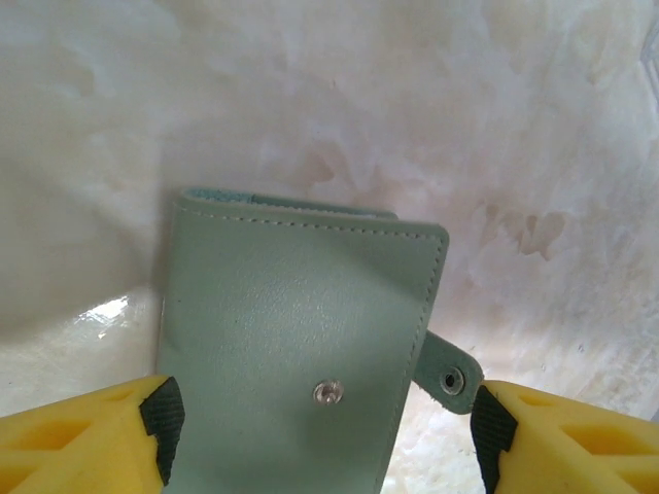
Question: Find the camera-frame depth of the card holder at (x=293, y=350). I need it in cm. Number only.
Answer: 11.1

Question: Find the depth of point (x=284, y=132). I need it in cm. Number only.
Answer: 11.6

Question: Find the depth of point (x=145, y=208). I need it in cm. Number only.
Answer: 10.4

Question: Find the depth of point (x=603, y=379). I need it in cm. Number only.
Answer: 38.7

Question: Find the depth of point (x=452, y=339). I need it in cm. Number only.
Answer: 21.0

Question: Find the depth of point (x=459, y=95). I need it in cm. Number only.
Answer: 14.5

